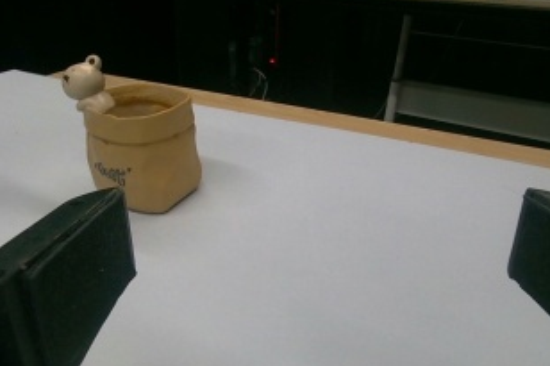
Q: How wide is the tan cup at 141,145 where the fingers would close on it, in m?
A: Around 0.075 m, I'd say.
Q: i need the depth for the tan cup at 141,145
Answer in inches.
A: 10.1 in.
